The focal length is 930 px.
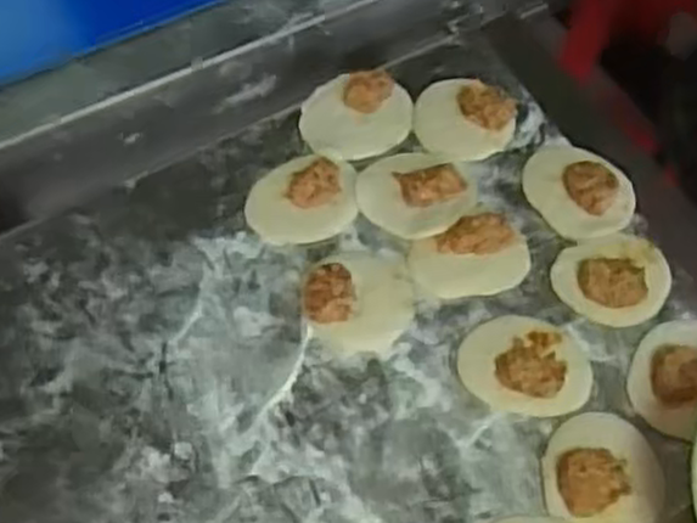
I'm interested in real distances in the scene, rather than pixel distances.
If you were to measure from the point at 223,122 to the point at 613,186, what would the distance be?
35.0 centimetres

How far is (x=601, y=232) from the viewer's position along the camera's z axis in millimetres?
741

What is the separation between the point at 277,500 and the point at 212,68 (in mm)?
386

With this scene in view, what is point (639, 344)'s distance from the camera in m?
0.694

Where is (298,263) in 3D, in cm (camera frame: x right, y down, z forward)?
(-4.0, 0.1, 75.1)

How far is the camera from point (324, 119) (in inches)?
32.04

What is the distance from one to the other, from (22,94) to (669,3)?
111.3 cm

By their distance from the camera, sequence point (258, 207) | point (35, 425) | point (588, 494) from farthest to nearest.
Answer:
point (258, 207) > point (35, 425) > point (588, 494)

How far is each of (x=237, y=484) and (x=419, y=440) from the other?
5.24 inches

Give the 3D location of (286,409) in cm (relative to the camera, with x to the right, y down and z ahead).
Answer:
(-4.6, 10.9, 68.9)

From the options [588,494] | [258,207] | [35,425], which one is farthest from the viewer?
[258,207]

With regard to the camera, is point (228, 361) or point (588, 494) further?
point (228, 361)

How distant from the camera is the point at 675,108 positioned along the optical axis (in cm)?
98.4

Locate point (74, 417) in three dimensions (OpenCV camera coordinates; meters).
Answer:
(-0.200, 0.114, 0.687)

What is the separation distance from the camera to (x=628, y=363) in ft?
2.259

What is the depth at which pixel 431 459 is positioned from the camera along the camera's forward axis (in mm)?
665

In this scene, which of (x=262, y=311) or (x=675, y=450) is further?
(x=262, y=311)

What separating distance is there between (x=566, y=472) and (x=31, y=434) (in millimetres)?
383

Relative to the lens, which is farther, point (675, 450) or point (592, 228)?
point (592, 228)

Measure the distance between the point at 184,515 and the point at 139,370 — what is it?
119mm

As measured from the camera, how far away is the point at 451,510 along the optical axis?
0.639m

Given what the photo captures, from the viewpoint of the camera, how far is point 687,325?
69.7cm

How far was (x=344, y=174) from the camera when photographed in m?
0.781
